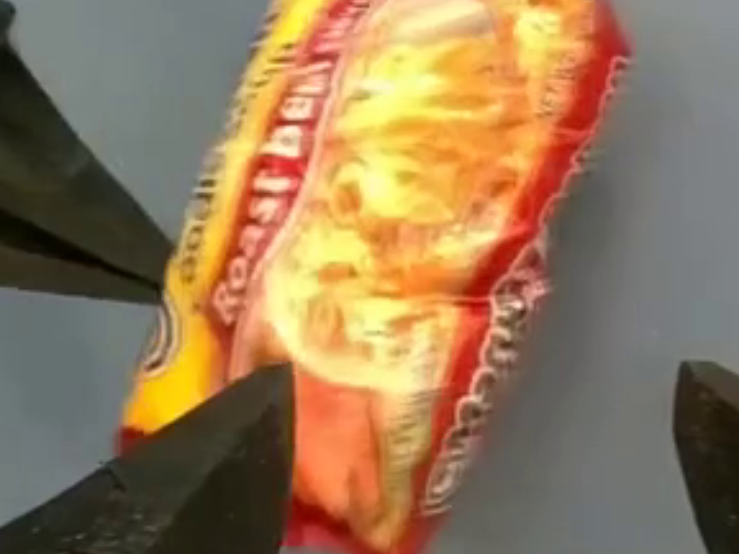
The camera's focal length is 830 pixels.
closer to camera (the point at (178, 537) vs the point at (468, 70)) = point at (178, 537)
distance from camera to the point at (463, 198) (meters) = 0.16
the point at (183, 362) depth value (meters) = 0.19
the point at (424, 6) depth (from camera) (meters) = 0.17
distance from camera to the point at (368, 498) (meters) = 0.15
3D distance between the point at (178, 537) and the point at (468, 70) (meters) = 0.12
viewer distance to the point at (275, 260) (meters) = 0.17
